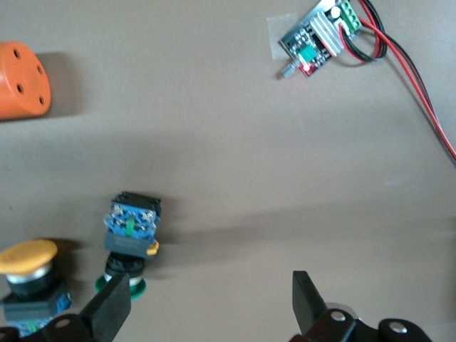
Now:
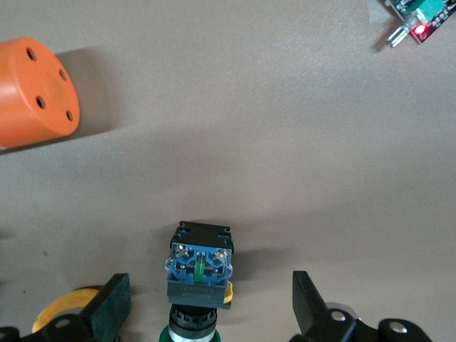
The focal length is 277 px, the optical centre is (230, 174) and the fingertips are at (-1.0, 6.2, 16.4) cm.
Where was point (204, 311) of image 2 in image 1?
[132, 259]
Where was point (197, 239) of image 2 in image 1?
[131, 202]
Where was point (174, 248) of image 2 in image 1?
[112, 207]
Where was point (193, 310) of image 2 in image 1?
[124, 257]
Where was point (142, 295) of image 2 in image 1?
[88, 249]
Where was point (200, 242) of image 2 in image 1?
[132, 204]
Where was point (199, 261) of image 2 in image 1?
[131, 219]
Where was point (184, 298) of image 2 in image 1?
[117, 246]
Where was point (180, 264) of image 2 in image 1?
[116, 220]
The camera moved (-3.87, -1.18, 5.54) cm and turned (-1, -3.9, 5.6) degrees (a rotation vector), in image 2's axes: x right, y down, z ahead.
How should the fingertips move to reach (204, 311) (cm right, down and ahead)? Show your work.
Match in image 1: (132, 259)
Lens distortion: small
Without the rotation = (132, 259) rotated by (1, 3.9, -5.6) degrees = (161, 260)
Parallax in y = 260 − 311 = -51 px
Pixels from centre = 260 − 174 = 86 px
Depth = (focal length × move down − pixels from centre × move ahead) ÷ parallax = (277 × (-1.18) − 86 × 5.54) ÷ (-51) = (-326.86 − 476.44) ÷ (-51) = -803.3 ÷ (-51) = 15.8 cm
Right of the camera = (x − centre x) × depth ÷ focal length = (204 − 230) × 15.8 ÷ 277 = -1.5 cm
Down from the camera = (y − centre y) × depth ÷ focal length = (311 − 174) × 15.8 ÷ 277 = 7.8 cm
Offset = (right, down, depth) − fingertips = (-1.5, 7.8, 15.8) − (-1.0, 6.2, 16.4) = (-0.5, 1.6, -0.6) cm
Between the fingers? maybe
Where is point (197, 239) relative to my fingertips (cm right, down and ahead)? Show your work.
Match in image 1: (131, 202)
Lens distortion: small
Without the rotation = (131, 202) rotated by (1, 3.9, -5.6) degrees = (155, 205)
Parallax in x = 155 − 197 = -42 px
Pixels from centre = 155 − 230 = -75 px
Depth = (focal length × move right − pixels from centre × move ahead) ÷ parallax = (277 × (-3.87) − (-75) × 5.54) ÷ (-42) = (-1071.99 − (-415.5)) ÷ (-42) = -656.49 ÷ (-42) = 15.6 cm
Right of the camera = (x − centre x) × depth ÷ focal length = (197 − 230) × 15.6 ÷ 277 = -1.9 cm
Down from the camera = (y − centre y) × depth ÷ focal length = (239 − 174) × 15.6 ÷ 277 = 3.7 cm
Offset = (right, down, depth) − fingertips = (-1.9, 3.7, 15.6) − (-1.0, 6.2, 16.4) = (-0.9, -2.5, -0.8) cm
Between the fingers? no
